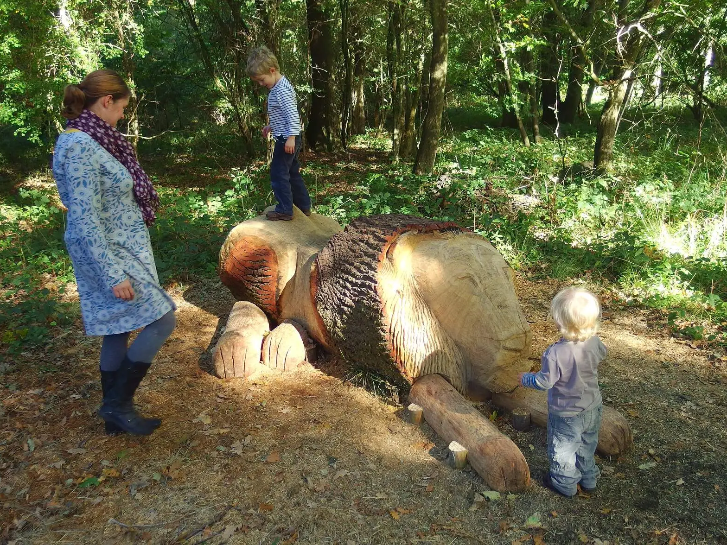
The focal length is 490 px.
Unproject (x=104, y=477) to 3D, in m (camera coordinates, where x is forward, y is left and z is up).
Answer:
(2.42, 1.27, -1.01)

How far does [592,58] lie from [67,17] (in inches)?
516

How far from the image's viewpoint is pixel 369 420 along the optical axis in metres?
2.92

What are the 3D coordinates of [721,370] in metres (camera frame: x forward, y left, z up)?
(3.38, -2.44, -0.67)

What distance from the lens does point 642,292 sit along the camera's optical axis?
14.7 feet

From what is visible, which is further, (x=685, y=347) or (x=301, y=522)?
(x=685, y=347)

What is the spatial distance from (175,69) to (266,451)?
13.1 m

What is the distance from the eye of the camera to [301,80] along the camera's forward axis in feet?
36.7

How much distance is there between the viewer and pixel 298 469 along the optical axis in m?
2.52

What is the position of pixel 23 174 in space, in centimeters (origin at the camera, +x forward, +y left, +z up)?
(1023, 707, 203)

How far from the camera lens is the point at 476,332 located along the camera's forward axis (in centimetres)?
280

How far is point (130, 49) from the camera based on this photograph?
854 cm

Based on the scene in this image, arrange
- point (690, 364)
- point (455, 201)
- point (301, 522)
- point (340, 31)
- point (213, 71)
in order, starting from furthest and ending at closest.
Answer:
point (340, 31), point (213, 71), point (455, 201), point (690, 364), point (301, 522)

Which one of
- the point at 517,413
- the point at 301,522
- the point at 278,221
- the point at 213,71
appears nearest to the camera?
the point at 301,522

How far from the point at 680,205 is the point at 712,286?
1600mm

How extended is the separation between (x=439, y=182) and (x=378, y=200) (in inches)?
35.6

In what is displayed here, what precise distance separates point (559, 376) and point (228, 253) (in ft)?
9.28

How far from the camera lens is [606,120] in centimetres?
704

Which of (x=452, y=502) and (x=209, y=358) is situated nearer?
(x=452, y=502)

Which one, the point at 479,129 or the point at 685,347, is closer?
the point at 685,347

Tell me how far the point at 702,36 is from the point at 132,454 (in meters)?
8.50

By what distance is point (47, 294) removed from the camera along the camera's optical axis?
4525 mm

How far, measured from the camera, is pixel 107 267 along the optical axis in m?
2.32
